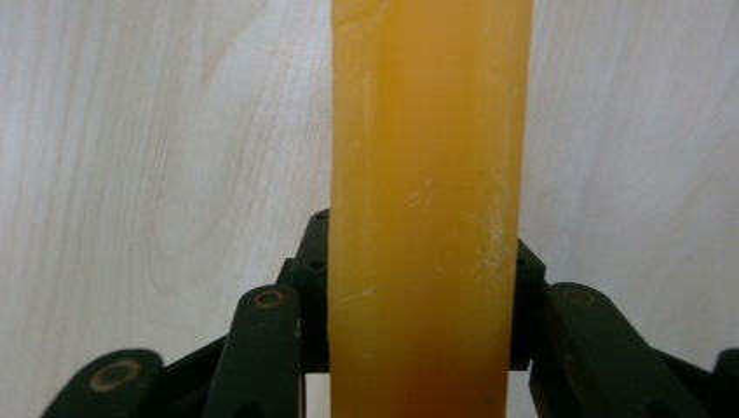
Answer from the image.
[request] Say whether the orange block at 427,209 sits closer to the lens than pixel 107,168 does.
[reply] yes
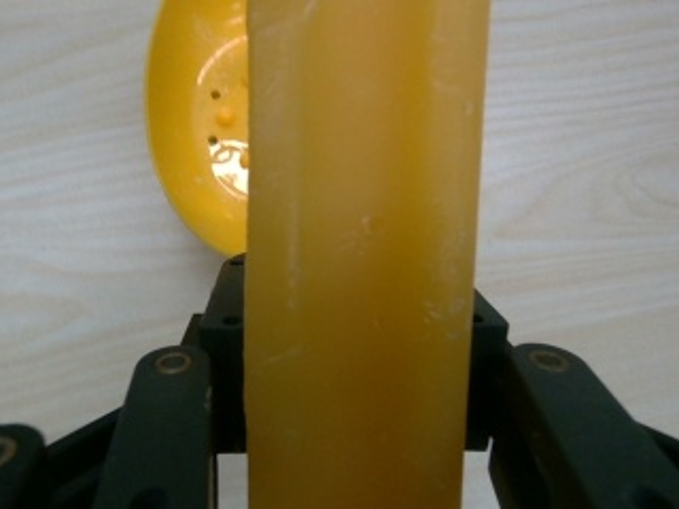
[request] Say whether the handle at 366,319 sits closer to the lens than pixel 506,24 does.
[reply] yes
